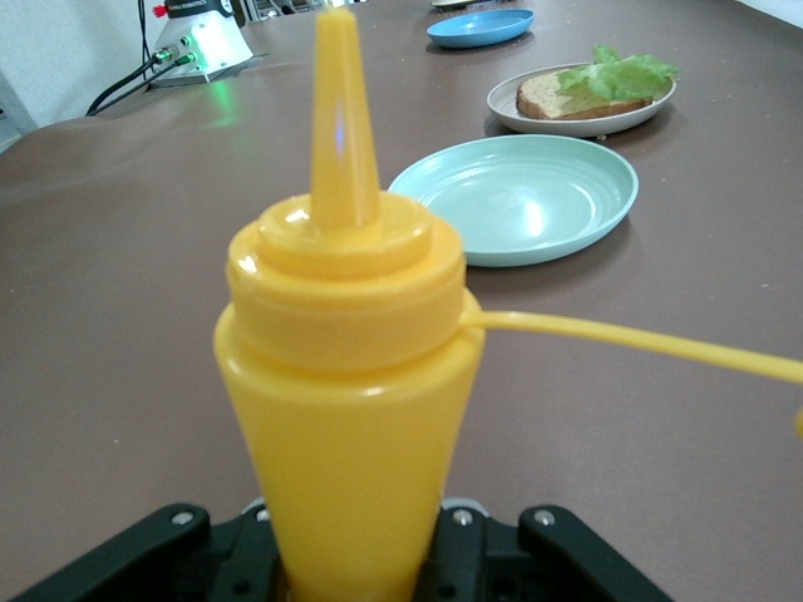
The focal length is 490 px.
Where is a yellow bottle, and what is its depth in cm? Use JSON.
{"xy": [346, 354], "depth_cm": 6.4}
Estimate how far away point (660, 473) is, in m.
0.216
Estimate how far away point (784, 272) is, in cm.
30.2
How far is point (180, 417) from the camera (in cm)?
29.1
